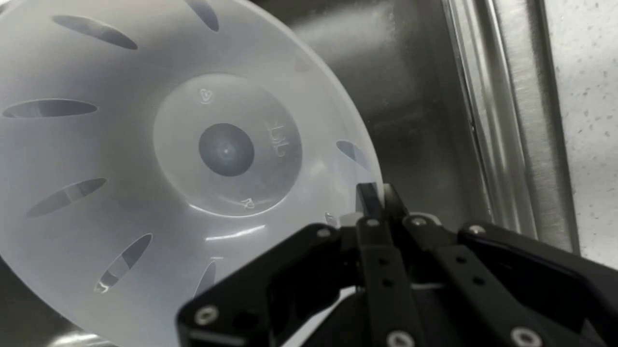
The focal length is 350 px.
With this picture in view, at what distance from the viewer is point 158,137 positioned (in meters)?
0.240

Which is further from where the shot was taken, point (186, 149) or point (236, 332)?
point (186, 149)

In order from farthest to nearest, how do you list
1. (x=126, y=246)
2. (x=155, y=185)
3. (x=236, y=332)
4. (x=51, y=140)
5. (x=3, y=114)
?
(x=155, y=185) > (x=126, y=246) > (x=51, y=140) > (x=3, y=114) > (x=236, y=332)

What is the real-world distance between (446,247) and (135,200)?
0.207m

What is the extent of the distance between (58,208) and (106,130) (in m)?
0.053

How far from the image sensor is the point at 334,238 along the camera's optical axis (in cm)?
11.7

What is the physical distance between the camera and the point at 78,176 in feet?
0.700

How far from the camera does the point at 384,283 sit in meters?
0.088

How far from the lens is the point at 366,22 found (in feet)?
0.850

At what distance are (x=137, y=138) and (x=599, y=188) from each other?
32.1cm

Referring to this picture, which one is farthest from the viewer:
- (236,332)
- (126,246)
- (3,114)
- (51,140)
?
(126,246)

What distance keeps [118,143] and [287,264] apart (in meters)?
0.177

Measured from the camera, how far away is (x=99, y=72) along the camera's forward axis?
0.194 meters

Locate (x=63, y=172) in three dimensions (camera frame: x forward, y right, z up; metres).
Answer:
(0.206, -0.146, -0.002)

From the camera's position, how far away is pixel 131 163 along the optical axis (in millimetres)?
235

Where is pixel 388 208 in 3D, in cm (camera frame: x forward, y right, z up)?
(14.3, 3.1, -1.6)

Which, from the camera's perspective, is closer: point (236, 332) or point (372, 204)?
point (236, 332)

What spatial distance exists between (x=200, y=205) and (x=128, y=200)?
0.155 feet

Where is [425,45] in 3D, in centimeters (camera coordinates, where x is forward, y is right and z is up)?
(25.4, 8.2, 9.0)

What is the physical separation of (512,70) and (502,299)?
0.197 m

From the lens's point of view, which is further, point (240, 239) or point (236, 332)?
point (240, 239)

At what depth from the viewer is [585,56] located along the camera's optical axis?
0.221 m

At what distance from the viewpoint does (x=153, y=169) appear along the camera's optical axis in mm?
245
